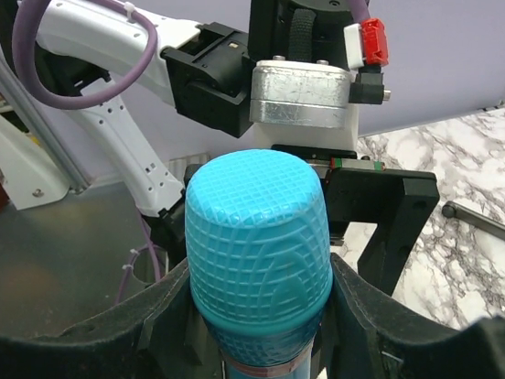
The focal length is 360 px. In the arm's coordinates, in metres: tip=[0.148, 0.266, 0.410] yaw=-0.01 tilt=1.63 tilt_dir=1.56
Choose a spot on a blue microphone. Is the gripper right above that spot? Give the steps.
Blue microphone: pixel (258, 244)
Going straight down, the gripper lands at: (268, 260)
Offset right in the picture ≈ 0.004 m
Offset up in the picture ≈ -0.034 m (measured parallel to the ground, though from here the point appears above the landing spot)
Picture right, in the arm's axes = (cos(yaw), sin(yaw)) = (cos(-0.01), sin(-0.01)) = (1.000, -0.010)
Picture up, in the arm's axes = (-sin(yaw), cos(yaw)) = (0.010, 1.000)
Move = offset right × picture right + offset up × picture up = 0.004 × (1.000, -0.010) + (-0.034) × (0.010, 1.000) = (0.004, -0.034) m
Target = tip + move = (0.148, 0.266) + (0.004, -0.034) = (0.152, 0.232) m
Length of the move = √(0.004² + (-0.034)²) = 0.034 m
Lined up (within 0.02 m)? 0.034 ≥ 0.02, so no
